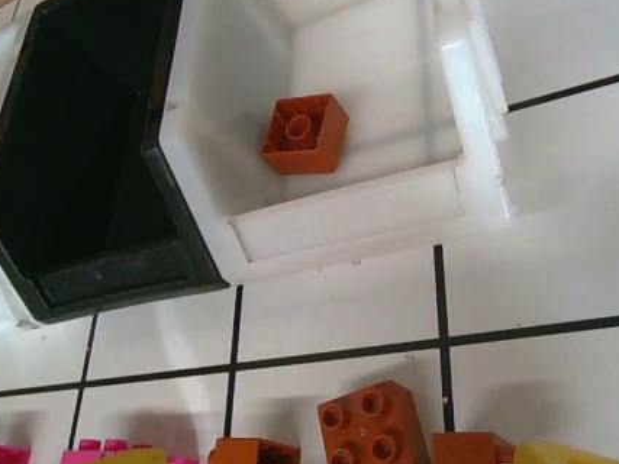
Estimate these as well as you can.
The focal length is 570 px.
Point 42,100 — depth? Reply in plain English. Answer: From where the picture was taken, point 42,100 is about 32.0 centimetres away.
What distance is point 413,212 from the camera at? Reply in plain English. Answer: Relative to the camera, point 413,212 sits at a depth of 20.4 centimetres.
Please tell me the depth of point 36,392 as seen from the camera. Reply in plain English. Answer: From where the picture was taken, point 36,392 is about 32.0 centimetres away.
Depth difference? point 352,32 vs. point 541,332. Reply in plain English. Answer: The range offset of point 352,32 beyond point 541,332 is 11.2 centimetres.
